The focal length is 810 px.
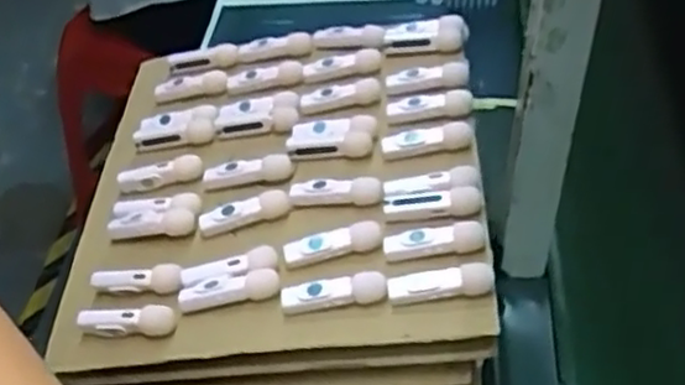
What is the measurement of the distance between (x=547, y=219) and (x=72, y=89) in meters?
1.243

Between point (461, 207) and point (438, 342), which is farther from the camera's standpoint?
point (461, 207)

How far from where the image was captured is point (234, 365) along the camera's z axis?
0.513 m

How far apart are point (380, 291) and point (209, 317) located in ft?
0.374

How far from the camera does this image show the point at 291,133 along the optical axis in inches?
24.76

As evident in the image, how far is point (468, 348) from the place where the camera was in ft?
1.607

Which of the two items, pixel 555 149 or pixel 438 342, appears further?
pixel 555 149

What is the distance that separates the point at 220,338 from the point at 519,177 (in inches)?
10.73

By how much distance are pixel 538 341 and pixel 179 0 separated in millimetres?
990

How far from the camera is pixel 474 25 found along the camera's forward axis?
1068 millimetres

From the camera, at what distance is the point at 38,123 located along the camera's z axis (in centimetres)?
214.2

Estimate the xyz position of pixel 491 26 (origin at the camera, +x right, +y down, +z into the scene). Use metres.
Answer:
(0.186, -0.205, 1.036)

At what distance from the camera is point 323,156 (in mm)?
612

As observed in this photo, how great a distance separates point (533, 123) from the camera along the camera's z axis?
0.613 metres

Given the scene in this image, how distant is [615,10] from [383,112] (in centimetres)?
18.4

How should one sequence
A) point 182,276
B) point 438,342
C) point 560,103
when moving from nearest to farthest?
1. point 438,342
2. point 182,276
3. point 560,103

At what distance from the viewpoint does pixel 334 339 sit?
0.498m

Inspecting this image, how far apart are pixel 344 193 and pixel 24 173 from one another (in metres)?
1.712

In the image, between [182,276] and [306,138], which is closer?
[182,276]

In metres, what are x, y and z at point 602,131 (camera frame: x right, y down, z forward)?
(0.227, -0.052, 0.718)

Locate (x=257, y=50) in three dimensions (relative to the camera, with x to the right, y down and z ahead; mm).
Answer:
(-75, -125, 730)

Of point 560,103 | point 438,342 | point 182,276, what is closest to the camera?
point 438,342

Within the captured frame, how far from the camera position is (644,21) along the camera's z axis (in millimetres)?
609
